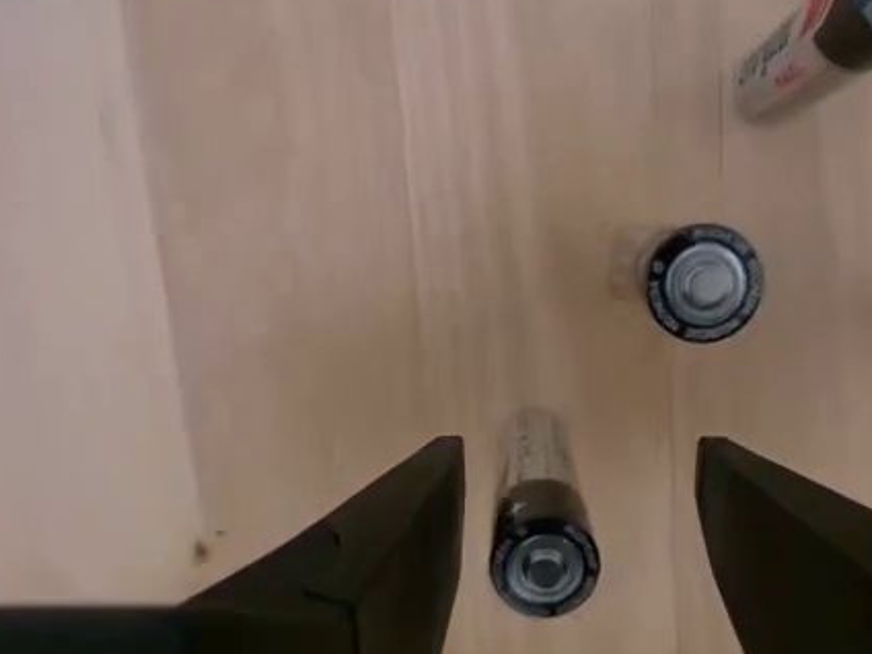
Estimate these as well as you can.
How far the fingers are from the copper-bodied battery at (546, 550)? I need it in centimeters.
2.7 centimetres
